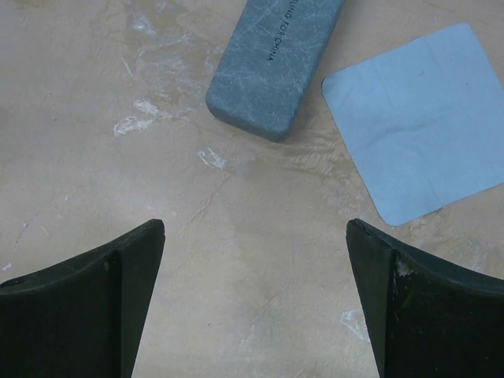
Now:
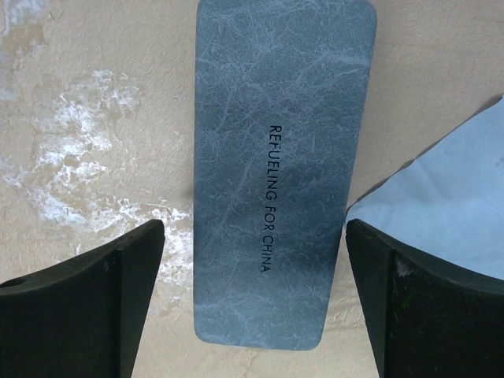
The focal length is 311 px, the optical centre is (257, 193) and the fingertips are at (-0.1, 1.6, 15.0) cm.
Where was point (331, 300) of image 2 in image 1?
[298, 143]
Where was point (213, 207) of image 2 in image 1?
[253, 12]
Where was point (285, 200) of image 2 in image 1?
[295, 20]
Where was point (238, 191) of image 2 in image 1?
[271, 8]
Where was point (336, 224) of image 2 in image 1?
[319, 41]
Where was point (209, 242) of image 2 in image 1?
[243, 32]
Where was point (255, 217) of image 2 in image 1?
[275, 24]
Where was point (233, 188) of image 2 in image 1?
[269, 5]
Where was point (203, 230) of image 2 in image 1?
[243, 23]
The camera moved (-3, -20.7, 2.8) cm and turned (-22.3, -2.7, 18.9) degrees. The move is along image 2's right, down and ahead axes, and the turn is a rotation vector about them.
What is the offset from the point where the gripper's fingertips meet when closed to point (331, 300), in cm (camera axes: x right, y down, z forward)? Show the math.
Match in image 1: (298, 143)
Lens distortion: small
Corrected for the turn = (298, 143) rotated by (22.3, 2.7, -18.9) degrees = (277, -12)
Disparity in y = -12 − 300 = -312 px
Pixels from centre = -12 − 193 = -205 px
Depth = (focal length × move down − pixels from centre × move ahead) ÷ disparity = (311 × (-20.7) − (-205) × 2.8) ÷ (-312) = (-6437.7 − (-574)) ÷ (-312) = -5863.7 ÷ (-312) = 18.8 cm
Right of the camera = (x − centre x) × depth ÷ focal length = (331 − 257) × 18.8 ÷ 311 = 4.5 cm
Down from the camera = (y − centre y) × depth ÷ focal length = (300 − 193) × 18.8 ÷ 311 = 6.5 cm
From the fingertips = (right, down, depth) − fingertips = (4.5, 6.5, 18.8) − (-0.1, 1.6, 15.0) = (4.6, 4.9, 3.8) cm
Is that point where the fingertips would close? no
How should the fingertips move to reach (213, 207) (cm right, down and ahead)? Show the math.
Match in image 1: (253, 12)
Lens distortion: small
Corrected for the turn = (253, 12) rotated by (22.3, 2.7, -18.9) degrees = (162, -192)
Disparity in y = -192 − 207 = -399 px
Pixels from centre = -192 − 193 = -385 px
Depth = (focal length × move down − pixels from centre × move ahead) ÷ disparity = (311 × (-20.7) − (-385) × 2.8) ÷ (-399) = (-6437.7 − (-1078)) ÷ (-399) = -5359.7 ÷ (-399) = 13.4 cm
Right of the camera = (x − centre x) × depth ÷ focal length = (213 − 257) × 13.4 ÷ 311 = -1.9 cm
Down from the camera = (y − centre y) × depth ÷ focal length = (207 − 193) × 13.4 ÷ 311 = 0.6 cm
From the fingertips = (right, down, depth) − fingertips = (-1.9, 0.6, 13.4) − (-0.1, 1.6, 15.0) = (-1.8, -1.0, -1.6) cm
Is that point where the fingertips would close? no
